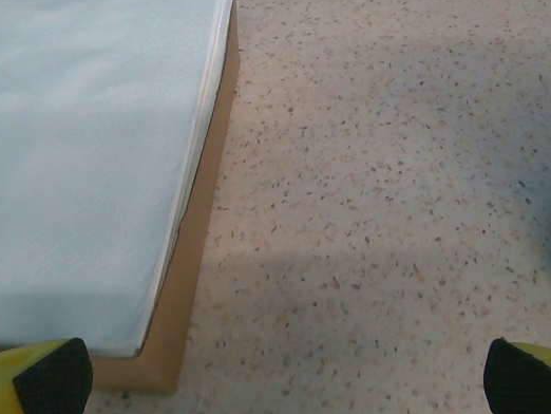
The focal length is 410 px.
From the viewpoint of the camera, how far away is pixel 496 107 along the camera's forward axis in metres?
0.26

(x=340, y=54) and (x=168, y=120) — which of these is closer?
(x=168, y=120)

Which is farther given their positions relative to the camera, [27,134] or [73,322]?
[27,134]

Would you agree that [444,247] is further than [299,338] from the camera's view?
Yes

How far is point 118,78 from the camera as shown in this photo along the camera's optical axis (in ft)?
0.57

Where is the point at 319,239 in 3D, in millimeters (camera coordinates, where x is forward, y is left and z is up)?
(202, -22, -16)

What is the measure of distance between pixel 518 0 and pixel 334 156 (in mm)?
243

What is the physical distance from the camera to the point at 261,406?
15.9 cm

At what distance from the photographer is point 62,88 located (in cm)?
17.0

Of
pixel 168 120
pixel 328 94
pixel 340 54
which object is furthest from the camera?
pixel 340 54

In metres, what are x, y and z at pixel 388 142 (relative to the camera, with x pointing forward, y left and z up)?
(0.240, -0.066, 0.038)

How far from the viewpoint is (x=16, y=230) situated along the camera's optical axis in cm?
13.4

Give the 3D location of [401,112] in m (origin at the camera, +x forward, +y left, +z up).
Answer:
(0.254, -0.078, 0.059)

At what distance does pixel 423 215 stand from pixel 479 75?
13.1cm

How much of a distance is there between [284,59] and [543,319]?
213 mm

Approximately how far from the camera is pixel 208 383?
163mm

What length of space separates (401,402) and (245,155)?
143 millimetres

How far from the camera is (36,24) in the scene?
0.631 feet

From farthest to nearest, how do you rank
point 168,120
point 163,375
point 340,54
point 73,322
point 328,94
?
1. point 340,54
2. point 328,94
3. point 168,120
4. point 163,375
5. point 73,322

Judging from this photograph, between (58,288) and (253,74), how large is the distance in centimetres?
19.0

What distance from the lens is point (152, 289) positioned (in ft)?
0.40

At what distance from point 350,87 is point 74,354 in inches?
8.98

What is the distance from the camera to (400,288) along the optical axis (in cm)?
18.8
